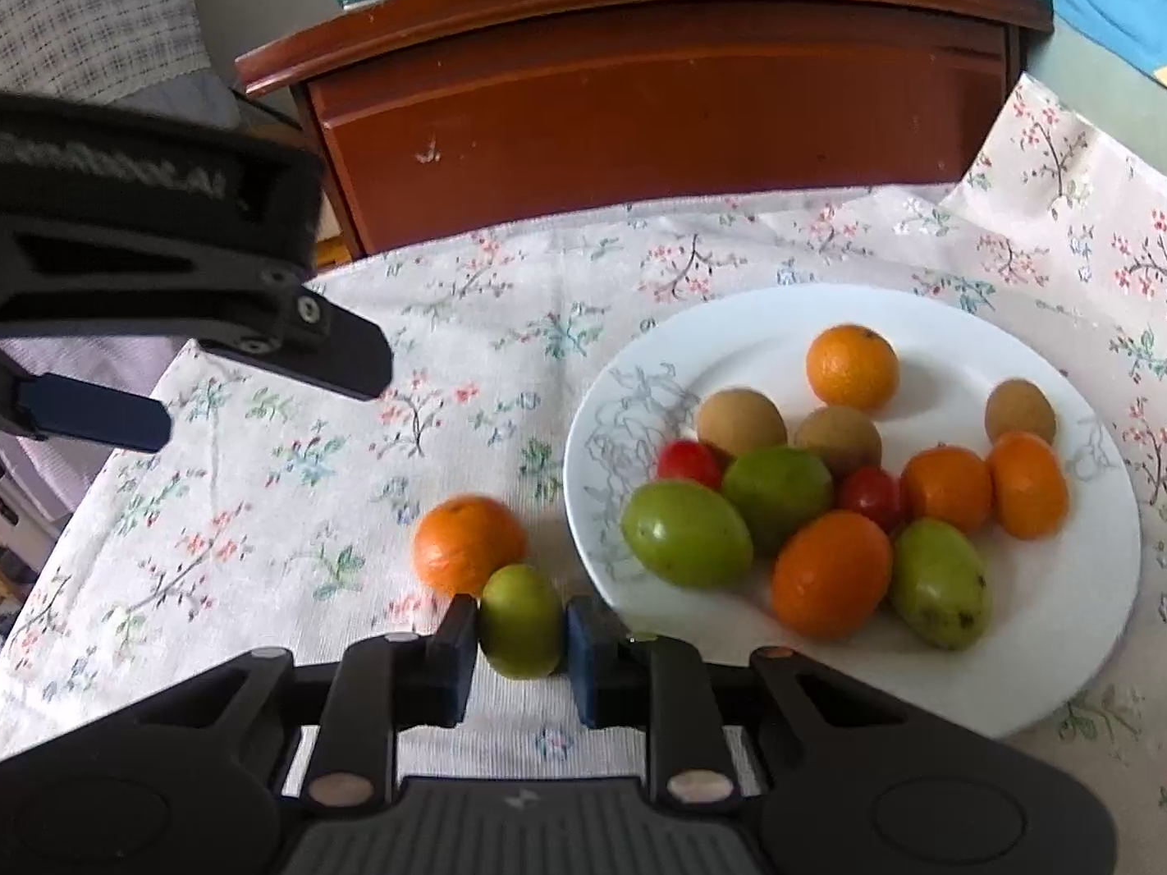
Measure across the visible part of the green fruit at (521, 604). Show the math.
Physical span ≈ 2.6 cm
Edge pixels: (521, 563), (521, 680)
Span in pixels = 680 − 563 = 117 px
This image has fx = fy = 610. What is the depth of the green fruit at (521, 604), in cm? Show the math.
Depth = focal length × physical span / span in pixels = 610 × 2.6 / 117 = 13.6 cm
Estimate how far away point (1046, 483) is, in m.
0.126
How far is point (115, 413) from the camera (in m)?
0.166
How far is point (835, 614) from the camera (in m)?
0.129
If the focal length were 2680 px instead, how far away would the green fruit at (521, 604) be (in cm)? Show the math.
Depth = focal length × physical span / span in pixels = 2680 × 2.6 / 117 = 59.6 cm
